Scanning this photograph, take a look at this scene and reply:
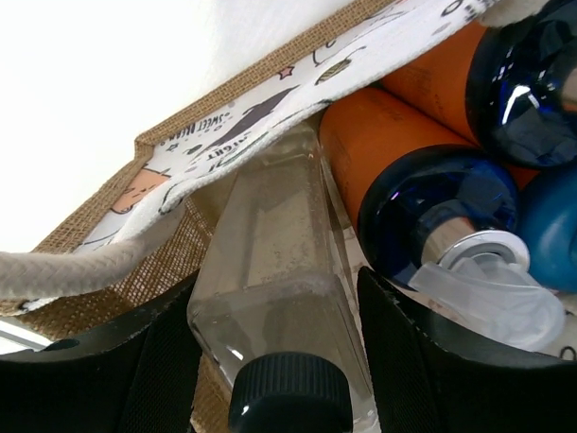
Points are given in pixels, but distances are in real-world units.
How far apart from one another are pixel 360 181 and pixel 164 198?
0.070 m

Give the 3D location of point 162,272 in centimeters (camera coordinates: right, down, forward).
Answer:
(-5.4, 2.4, 15.8)

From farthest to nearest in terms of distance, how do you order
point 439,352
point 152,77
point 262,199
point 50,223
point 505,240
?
point 50,223 → point 152,77 → point 262,199 → point 505,240 → point 439,352

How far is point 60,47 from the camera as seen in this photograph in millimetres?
213

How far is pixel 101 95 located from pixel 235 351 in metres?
0.193

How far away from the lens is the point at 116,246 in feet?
0.303

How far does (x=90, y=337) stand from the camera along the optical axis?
0.080 meters

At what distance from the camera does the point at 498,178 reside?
0.116m

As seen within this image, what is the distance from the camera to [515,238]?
0.099 m

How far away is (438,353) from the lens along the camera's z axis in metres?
0.073

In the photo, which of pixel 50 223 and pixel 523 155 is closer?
pixel 523 155

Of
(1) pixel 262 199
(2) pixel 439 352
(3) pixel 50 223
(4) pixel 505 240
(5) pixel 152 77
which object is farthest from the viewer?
(3) pixel 50 223

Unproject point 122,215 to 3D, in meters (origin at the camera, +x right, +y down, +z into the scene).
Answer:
(-0.068, -0.001, 0.153)

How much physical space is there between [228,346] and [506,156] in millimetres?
102

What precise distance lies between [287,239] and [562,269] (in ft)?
0.323

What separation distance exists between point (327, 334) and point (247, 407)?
0.092ft

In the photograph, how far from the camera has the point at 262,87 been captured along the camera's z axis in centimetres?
21.7

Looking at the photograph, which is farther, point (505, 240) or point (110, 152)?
point (110, 152)

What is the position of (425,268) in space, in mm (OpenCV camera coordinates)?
(30, 12, 81)

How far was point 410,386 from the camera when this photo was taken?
0.087 m

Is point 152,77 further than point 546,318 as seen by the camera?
Yes

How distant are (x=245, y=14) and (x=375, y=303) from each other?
0.176 meters

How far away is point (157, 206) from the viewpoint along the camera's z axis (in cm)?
9.8
